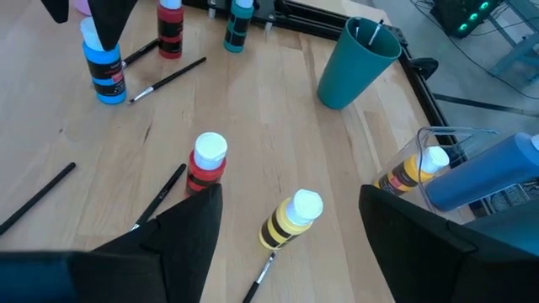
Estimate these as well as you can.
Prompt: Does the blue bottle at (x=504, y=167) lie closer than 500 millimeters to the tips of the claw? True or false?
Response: True

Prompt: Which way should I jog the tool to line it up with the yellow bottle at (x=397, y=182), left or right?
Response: Going by the photo, right.

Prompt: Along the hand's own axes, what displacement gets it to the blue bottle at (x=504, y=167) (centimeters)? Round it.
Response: The hand-frame displacement from the fingertips to the blue bottle at (x=504, y=167) is 26 centimeters to the right, 7 centimeters down and 19 centimeters forward.

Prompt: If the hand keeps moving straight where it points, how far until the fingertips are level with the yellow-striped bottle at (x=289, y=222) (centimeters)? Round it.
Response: Around 11 centimeters to go.

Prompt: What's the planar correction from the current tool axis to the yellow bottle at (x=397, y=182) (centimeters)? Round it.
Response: The gripper should go 15 centimeters to the right and 11 centimeters down.

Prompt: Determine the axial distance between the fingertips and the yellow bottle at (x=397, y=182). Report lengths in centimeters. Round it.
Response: Roughly 21 centimeters ahead of the tips.

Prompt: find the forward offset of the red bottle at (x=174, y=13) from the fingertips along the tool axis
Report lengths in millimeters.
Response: It's 296 millimeters.

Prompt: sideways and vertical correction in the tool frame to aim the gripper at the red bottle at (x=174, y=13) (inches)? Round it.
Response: Aligning the claw with the red bottle at (x=174, y=13) in the end effector's frame takes 5 inches to the left and 4 inches up.

